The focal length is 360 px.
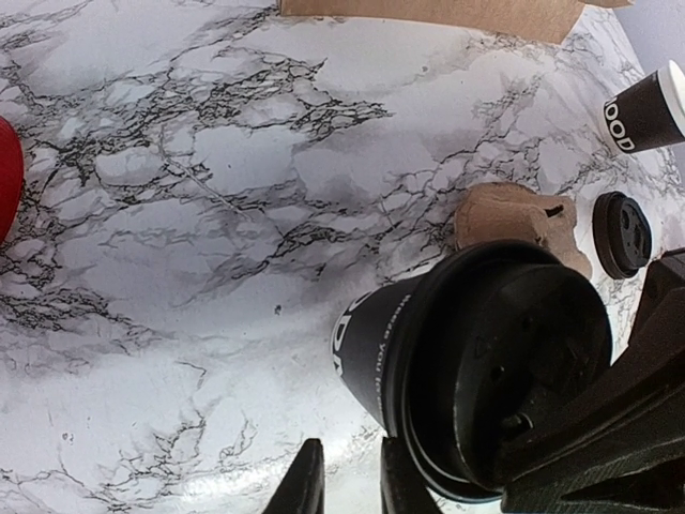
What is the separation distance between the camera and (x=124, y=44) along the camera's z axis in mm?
168

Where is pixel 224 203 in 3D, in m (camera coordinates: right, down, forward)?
(-0.067, -0.032, 0.184)

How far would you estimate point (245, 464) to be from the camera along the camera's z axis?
173mm

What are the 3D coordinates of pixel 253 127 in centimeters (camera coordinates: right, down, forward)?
(-5.5, -7.8, 19.3)

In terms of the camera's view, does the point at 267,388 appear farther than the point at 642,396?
Yes

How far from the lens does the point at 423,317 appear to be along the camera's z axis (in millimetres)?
94

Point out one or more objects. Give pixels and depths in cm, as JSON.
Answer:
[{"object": "takeout coffee", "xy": [471, 375], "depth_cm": 8.4}]

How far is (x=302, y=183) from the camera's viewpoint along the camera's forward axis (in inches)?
7.86

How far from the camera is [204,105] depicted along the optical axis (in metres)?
0.18

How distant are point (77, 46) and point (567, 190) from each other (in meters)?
0.40

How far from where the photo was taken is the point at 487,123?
254 mm

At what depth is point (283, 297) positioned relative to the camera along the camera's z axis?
0.624 feet

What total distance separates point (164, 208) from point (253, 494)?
0.543 ft

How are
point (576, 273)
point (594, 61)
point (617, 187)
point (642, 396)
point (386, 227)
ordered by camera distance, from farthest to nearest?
point (594, 61), point (617, 187), point (386, 227), point (576, 273), point (642, 396)

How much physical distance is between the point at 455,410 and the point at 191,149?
0.590ft

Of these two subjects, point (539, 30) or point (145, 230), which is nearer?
point (145, 230)

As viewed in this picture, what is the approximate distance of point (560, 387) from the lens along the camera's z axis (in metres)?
0.10

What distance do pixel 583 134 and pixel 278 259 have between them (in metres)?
0.33
